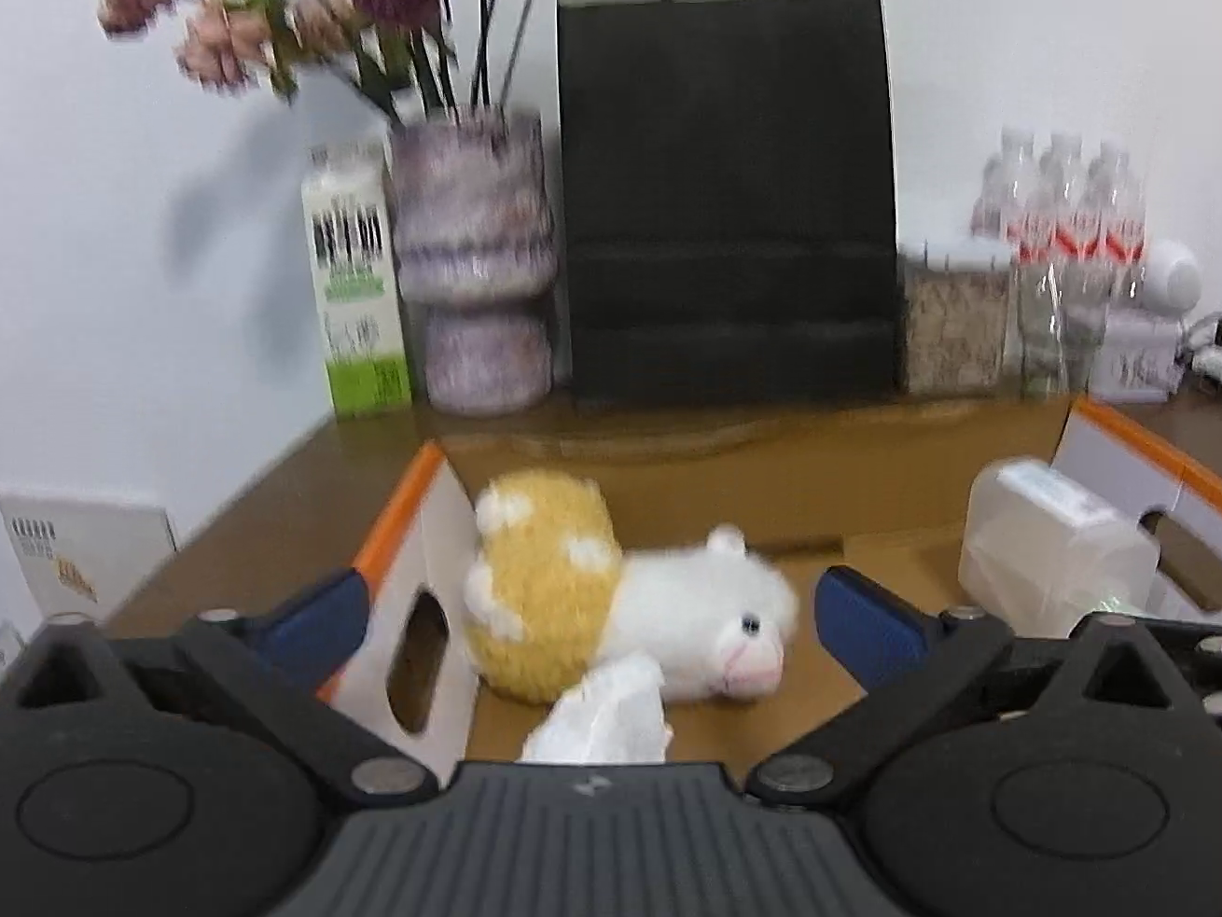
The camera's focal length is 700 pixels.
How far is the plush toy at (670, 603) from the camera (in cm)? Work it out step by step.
Real span ≈ 11.8 cm
Opposite edges: (467, 576), (795, 620)
Apparent span = √((795 - 467)² + (620 - 576)²) = 331 px
Depth = focal length · real span / apparent span = 700 · 11.8 / 331 = 25.0 cm
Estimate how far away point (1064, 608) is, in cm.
20.4
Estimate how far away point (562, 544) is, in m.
0.246
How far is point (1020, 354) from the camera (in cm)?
51.5
